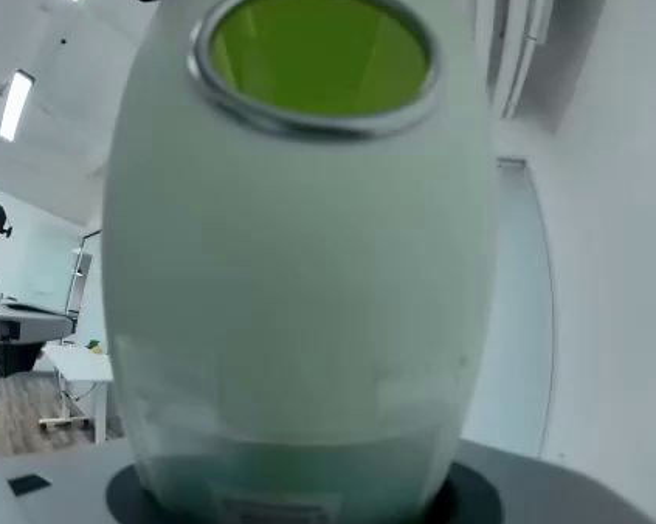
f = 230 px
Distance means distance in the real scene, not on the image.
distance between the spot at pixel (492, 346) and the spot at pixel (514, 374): 6.3 in
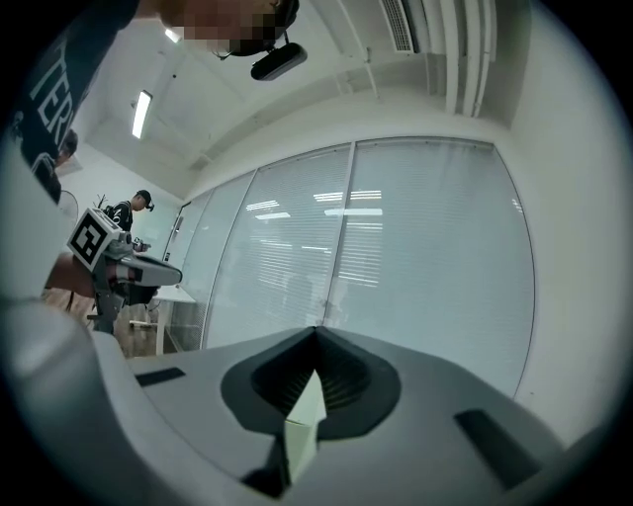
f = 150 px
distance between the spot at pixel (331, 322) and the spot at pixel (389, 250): 17.8 in
